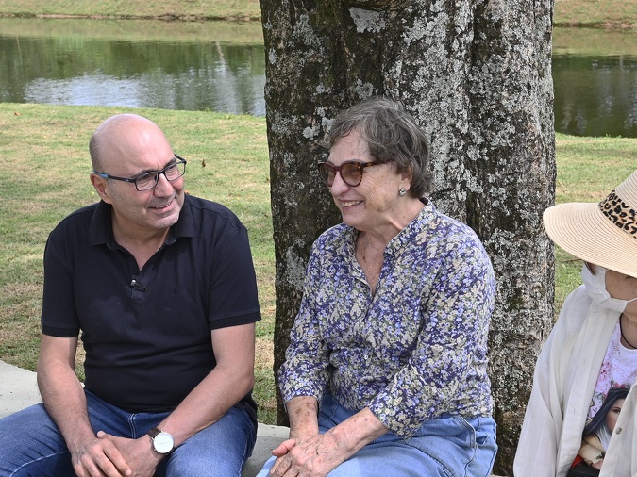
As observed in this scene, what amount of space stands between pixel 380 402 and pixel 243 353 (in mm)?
543

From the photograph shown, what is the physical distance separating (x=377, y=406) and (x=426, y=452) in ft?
0.60

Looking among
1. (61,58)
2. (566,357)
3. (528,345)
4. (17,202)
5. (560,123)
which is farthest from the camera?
(61,58)

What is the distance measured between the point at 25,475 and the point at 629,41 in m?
25.3

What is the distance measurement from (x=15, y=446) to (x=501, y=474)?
68.8 inches

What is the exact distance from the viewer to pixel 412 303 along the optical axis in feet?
8.94

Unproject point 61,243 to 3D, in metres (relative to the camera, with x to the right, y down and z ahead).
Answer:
(-0.81, 0.02, 3.14)

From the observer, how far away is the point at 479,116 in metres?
3.36

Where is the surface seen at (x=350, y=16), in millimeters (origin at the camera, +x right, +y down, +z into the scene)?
(101, -697, 3148)

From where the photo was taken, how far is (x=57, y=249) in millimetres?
3144

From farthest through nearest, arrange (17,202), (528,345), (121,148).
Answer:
(17,202) > (528,345) > (121,148)

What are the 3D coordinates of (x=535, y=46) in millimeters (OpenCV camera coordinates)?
(721, -639, 3358)

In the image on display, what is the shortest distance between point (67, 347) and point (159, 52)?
22721 mm

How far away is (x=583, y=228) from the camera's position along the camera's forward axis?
2.38 meters

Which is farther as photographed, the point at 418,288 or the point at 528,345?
the point at 528,345

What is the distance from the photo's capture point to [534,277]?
3.55 metres

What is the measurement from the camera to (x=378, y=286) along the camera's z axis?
2.79m

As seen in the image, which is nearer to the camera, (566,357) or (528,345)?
(566,357)

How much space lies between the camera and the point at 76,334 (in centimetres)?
323

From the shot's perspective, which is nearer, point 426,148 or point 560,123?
point 426,148

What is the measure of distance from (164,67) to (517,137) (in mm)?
19224

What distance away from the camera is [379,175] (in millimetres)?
2761

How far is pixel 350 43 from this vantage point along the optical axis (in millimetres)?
3182
